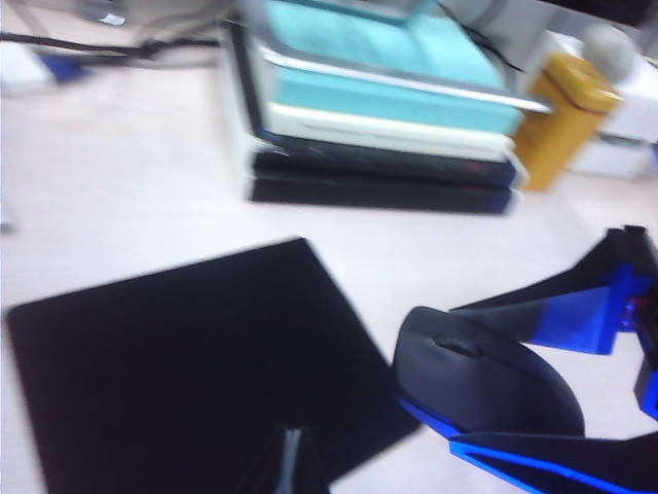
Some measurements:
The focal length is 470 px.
Question: Need to know how long the black mouse located at (471, 378) is before moving on.
[A] 8.6 cm [B] 13.2 cm [C] 20.2 cm [D] 5.6 cm
Answer: A

Question: i need the depth for the black mouse located at (471, 378)
[A] 9.0 cm [B] 19.2 cm
Answer: B

